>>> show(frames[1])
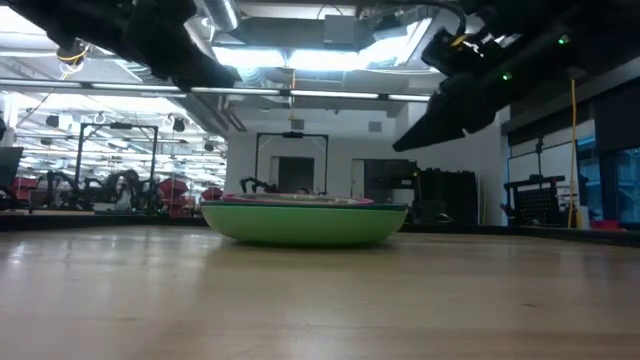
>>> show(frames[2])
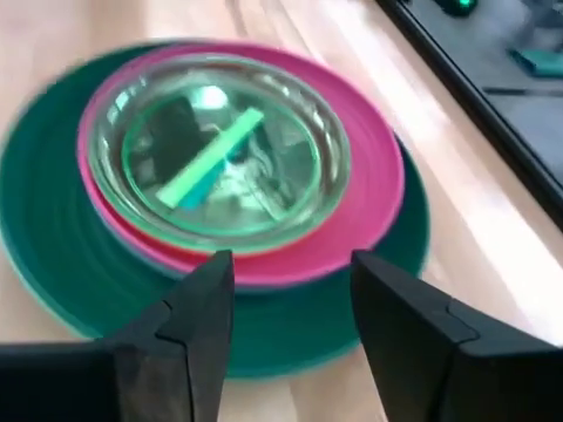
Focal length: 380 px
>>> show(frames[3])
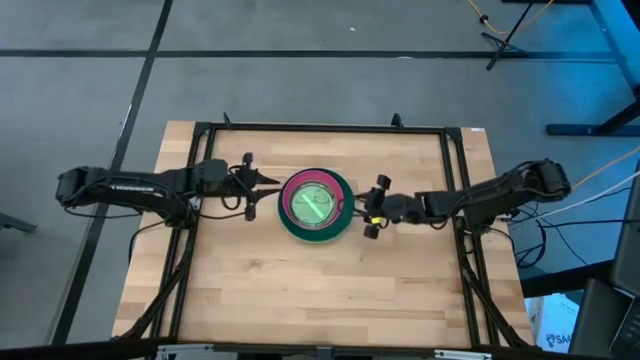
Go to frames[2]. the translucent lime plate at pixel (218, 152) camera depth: 235 mm
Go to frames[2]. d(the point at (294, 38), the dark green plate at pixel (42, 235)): 354 mm
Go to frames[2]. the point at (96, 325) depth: 155 mm
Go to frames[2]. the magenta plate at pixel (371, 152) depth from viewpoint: 245 mm
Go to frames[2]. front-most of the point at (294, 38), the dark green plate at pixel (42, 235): the dark green plate at pixel (42, 235)
